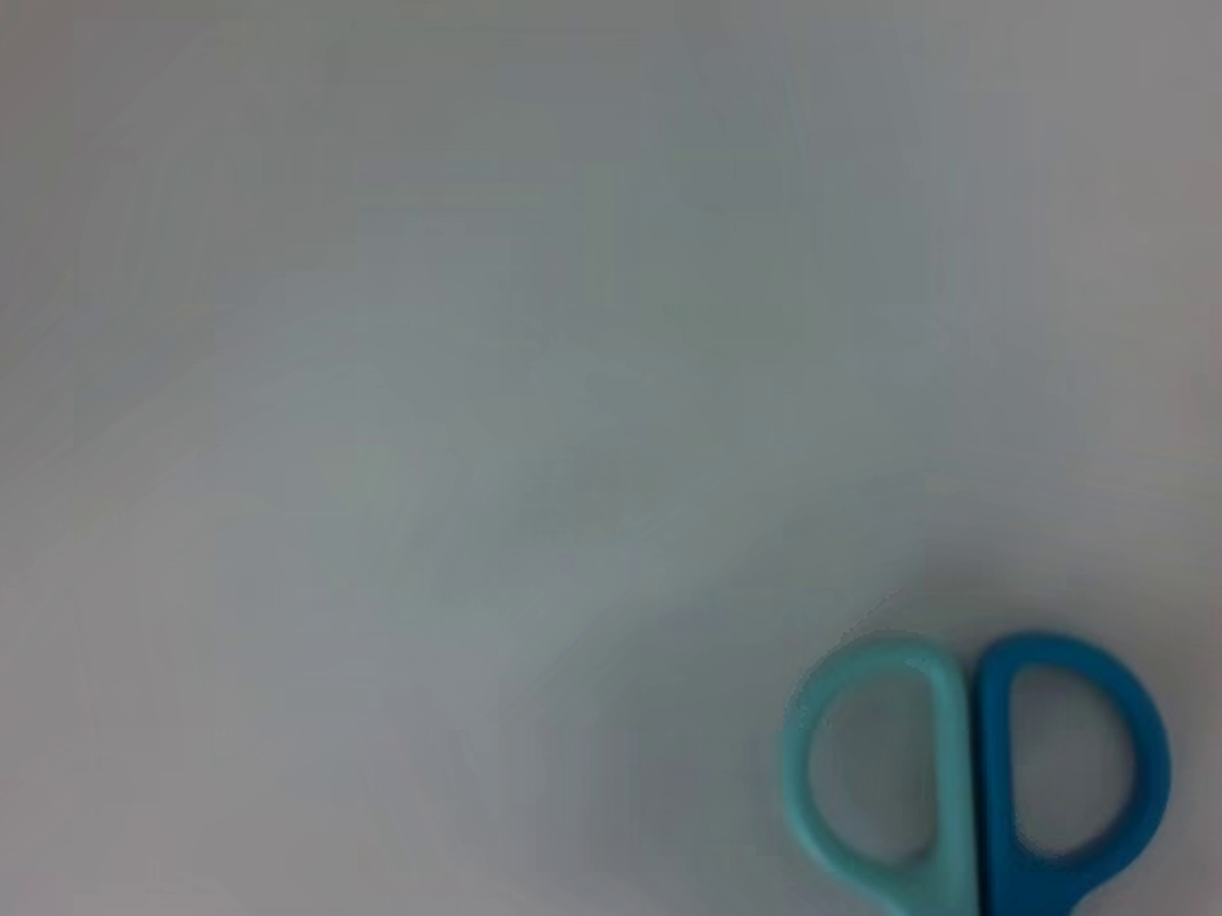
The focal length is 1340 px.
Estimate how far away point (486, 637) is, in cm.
19.2
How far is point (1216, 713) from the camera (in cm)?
18.7
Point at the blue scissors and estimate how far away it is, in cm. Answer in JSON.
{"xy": [979, 888], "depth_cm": 18.1}
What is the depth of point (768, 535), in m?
0.192
